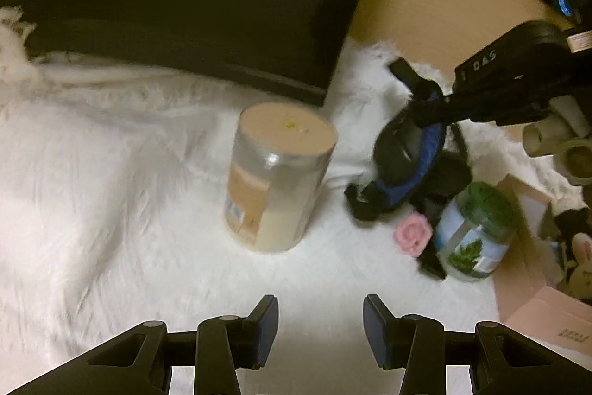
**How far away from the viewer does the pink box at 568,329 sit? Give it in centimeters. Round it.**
28 cm

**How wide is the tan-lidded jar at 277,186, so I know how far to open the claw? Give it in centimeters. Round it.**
7 cm

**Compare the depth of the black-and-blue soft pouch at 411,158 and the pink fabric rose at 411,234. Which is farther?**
The pink fabric rose

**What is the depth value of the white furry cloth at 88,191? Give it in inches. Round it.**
9 in

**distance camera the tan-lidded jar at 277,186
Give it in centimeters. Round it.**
24 cm

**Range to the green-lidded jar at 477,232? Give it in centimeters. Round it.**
29 cm

